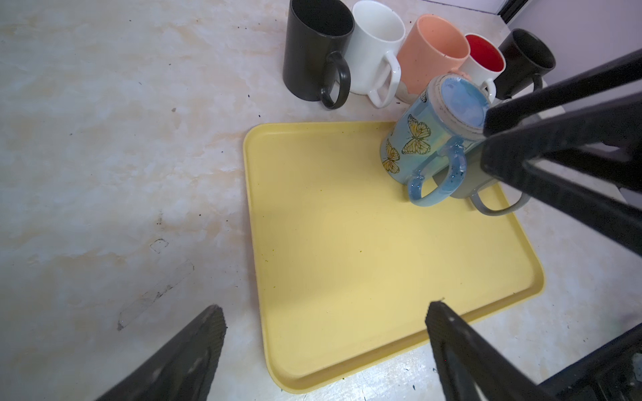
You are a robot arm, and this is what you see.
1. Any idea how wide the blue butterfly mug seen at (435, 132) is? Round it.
0.09 metres
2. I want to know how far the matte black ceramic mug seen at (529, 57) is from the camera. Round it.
0.39 metres
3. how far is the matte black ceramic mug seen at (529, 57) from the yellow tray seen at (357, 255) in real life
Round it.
0.45 metres
